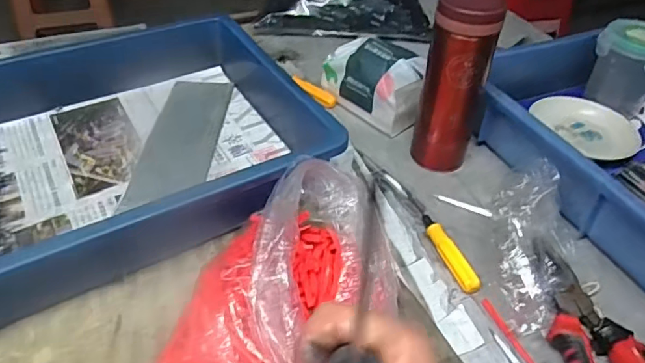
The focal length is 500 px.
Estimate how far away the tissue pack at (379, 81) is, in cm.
60.9
